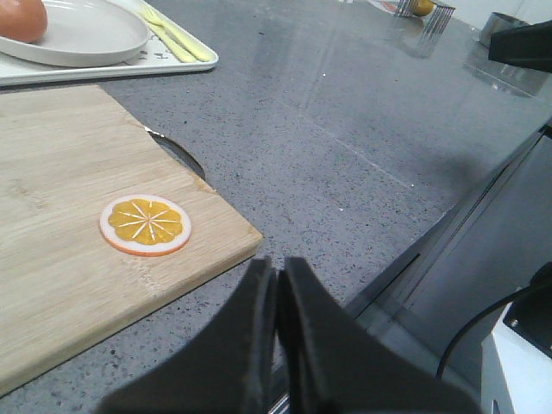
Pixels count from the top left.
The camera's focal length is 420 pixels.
Set the gripper width for the orange near 142,224: how wide is it in centimeters?
5.7 cm
Of the orange near 142,224 and the plate, which one is farther from the camera?
The plate
Could you estimate how far the cutting board is from the camera in centimeters?
32.3 cm
If I drew a straight line from the orange near 142,224 to the plate near 90,34, how long would it be in centimeters?
36.1 cm
